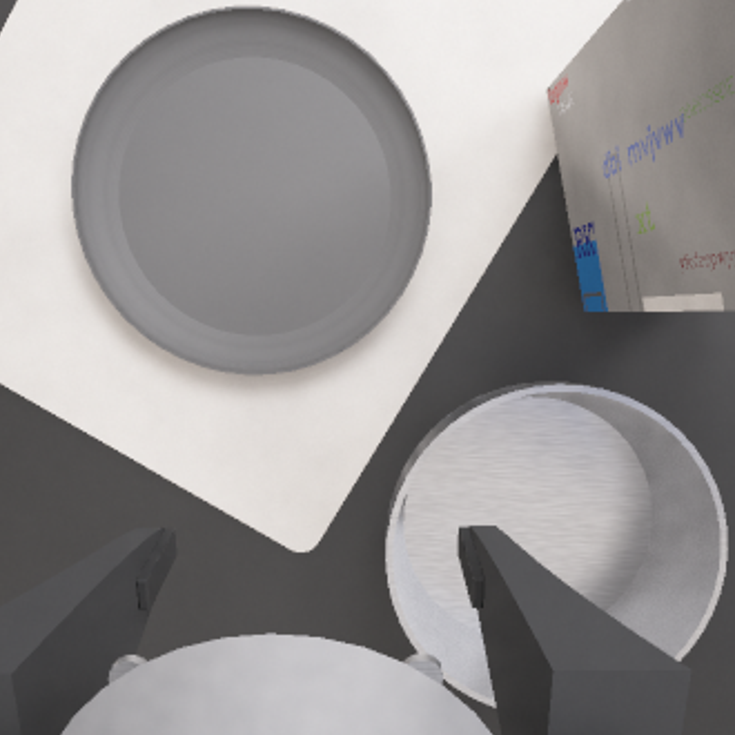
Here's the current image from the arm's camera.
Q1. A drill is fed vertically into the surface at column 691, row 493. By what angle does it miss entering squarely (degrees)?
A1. About 85°

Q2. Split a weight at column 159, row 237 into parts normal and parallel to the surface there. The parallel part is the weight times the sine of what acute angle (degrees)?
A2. About 0°

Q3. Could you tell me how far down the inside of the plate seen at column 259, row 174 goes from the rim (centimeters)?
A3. About 1.0 cm

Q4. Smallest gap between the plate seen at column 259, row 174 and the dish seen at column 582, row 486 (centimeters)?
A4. About 5.0 cm

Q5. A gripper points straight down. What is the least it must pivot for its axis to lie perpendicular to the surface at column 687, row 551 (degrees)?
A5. About 82°

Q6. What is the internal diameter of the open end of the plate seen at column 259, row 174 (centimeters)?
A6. About 15.4 cm

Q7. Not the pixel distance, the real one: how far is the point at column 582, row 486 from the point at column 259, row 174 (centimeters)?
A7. About 20.7 cm

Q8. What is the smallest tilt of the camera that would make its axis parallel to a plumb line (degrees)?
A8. About 4°

